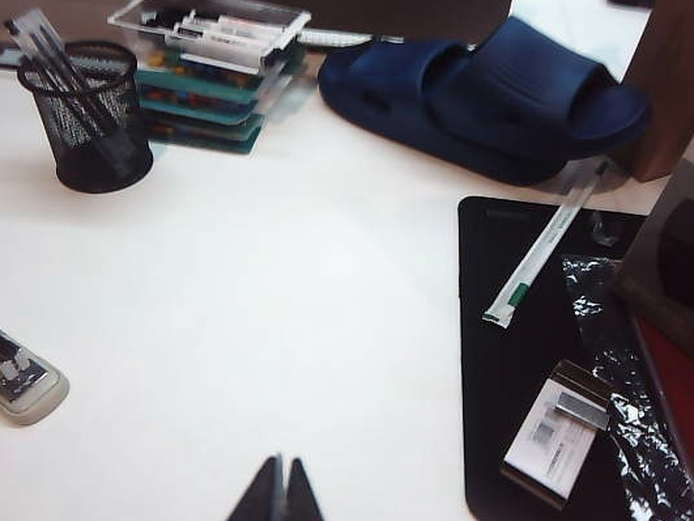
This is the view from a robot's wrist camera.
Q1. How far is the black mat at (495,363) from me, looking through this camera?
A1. Maybe 41.3 centimeters.

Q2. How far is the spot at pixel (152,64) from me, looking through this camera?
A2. Maybe 58.4 centimeters.

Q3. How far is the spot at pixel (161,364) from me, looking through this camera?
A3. Maybe 39.9 centimeters.

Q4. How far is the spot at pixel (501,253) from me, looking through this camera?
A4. Maybe 49.1 centimeters.

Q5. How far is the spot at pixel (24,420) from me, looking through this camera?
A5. Maybe 36.1 centimeters.

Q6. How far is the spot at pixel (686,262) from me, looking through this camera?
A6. Maybe 39.5 centimeters.

